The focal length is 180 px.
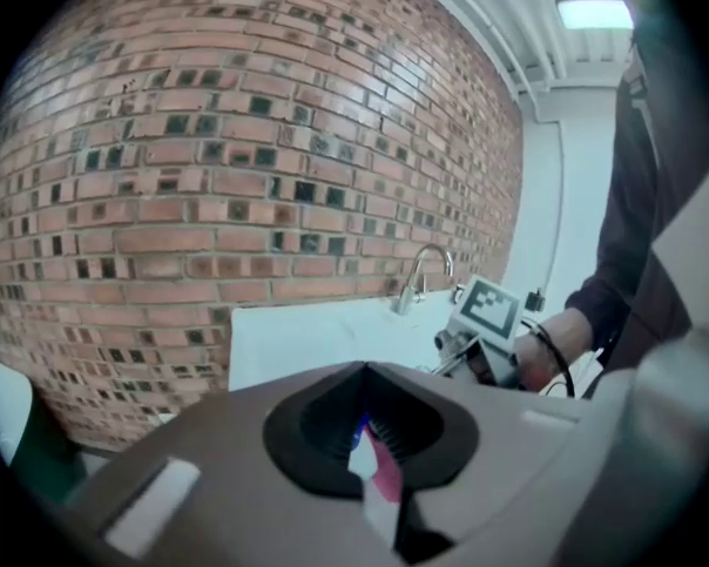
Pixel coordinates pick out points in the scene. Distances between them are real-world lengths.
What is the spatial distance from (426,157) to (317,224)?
0.46 meters

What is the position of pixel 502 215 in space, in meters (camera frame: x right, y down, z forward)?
(1.078, -0.495, 0.999)

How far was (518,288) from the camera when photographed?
1253 millimetres

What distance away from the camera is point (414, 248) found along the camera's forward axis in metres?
0.62

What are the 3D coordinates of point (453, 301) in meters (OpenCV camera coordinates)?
(0.487, 0.089, 0.795)

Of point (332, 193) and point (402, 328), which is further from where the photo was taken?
point (402, 328)

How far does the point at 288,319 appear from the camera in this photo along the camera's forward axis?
16.92 inches

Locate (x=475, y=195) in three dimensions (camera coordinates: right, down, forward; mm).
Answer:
(619, -451, 734)

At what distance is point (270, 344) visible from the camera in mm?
360

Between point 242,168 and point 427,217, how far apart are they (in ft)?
1.96

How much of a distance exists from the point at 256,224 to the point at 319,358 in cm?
32.7

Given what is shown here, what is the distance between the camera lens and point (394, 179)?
48.3 cm

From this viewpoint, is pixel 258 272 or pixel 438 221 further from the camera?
pixel 438 221

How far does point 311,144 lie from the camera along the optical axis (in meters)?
0.35

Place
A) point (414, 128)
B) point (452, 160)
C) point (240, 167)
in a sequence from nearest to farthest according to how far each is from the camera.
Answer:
point (240, 167)
point (414, 128)
point (452, 160)

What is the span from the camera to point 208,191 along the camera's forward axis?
28.1 centimetres

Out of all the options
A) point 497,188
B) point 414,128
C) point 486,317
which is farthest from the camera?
point 497,188

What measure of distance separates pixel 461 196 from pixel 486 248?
0.51 m

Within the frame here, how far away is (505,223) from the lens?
1.06m

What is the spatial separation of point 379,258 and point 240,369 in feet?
1.54

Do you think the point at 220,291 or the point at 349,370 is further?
the point at 220,291

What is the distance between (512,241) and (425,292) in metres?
1.34

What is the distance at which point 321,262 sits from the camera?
18.27 inches
